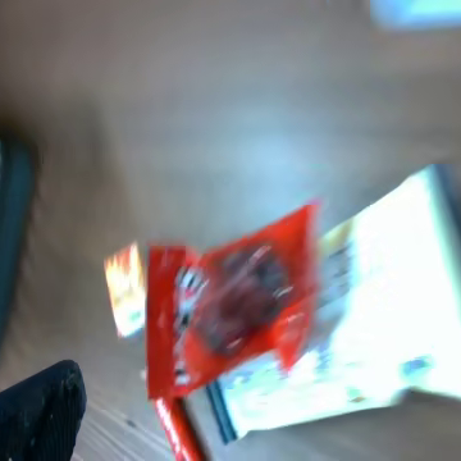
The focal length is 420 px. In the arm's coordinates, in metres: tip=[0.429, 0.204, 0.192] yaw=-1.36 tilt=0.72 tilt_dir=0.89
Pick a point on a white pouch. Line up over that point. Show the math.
White pouch: pixel (404, 319)
Going straight down, the gripper lands at: (418, 323)
Offset right in the image ≈ -0.008 m
Offset up in the image ≈ 0.001 m
Image right, in the arm's axes = (cos(yaw), sin(yaw)) = (cos(-1.36), sin(-1.36)) = (0.209, -0.978)
Image up, in the arm's axes = (-sin(yaw), cos(yaw)) = (0.978, 0.209)
Move = offset right × image right + offset up × image up = -0.008 × (0.209, -0.978) + 0.001 × (0.978, 0.209) = (-0.001, 0.008) m
Target = tip + move = (0.429, 0.204) + (-0.001, 0.008) = (0.428, 0.212) m
Distance to move = √((-0.001)² + 0.008²) = 0.008 m
Lined up before the move (within 0.02 m)? 0.008 < 0.02, so yes
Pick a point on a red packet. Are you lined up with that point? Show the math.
Red packet: pixel (231, 301)
Going straight down, the gripper lands at: (418, 323)
Offset right in the image ≈ -0.111 m
Offset up in the image ≈ 0.008 m
Image right, in the arm's axes = (cos(yaw), sin(yaw)) = (cos(-1.36), sin(-1.36)) = (0.209, -0.978)
Image up, in the arm's axes = (-sin(yaw), cos(yaw)) = (0.978, 0.209)
Move = offset right × image right + offset up × image up = -0.111 × (0.209, -0.978) + 0.008 × (0.978, 0.209) = (-0.015, 0.110) m
Target = tip + move = (0.429, 0.204) + (-0.015, 0.110) = (0.414, 0.314) m
Distance to move = √((-0.015)² + 0.110²) = 0.111 m
Lined up (within 0.02 m)? 0.111 ≥ 0.02, so no
